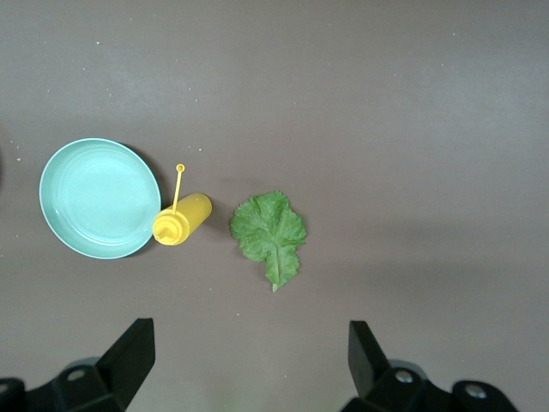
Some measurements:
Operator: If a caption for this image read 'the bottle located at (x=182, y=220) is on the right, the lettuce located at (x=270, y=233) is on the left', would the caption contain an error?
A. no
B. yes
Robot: B
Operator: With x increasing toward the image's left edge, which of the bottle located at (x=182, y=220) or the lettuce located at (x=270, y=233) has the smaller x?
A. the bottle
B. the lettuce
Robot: B
